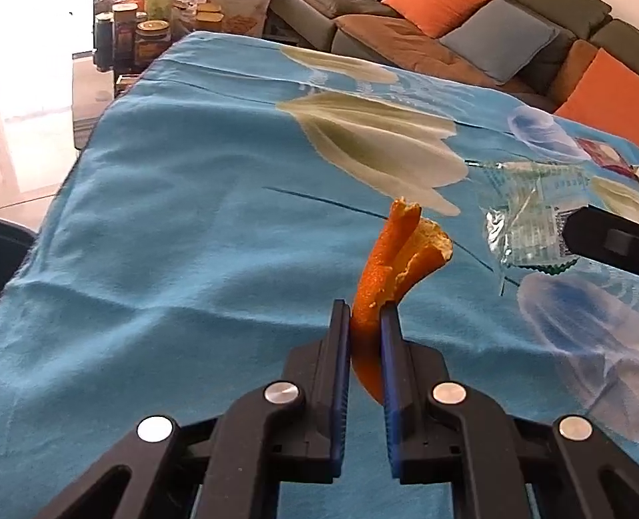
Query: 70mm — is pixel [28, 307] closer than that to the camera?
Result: Nope.
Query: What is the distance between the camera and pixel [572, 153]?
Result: 393mm.
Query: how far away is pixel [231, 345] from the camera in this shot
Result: 162mm.
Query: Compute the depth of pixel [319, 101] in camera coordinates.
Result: 320mm.
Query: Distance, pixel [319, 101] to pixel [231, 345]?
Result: 231mm.
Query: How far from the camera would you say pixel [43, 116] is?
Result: 1292mm.
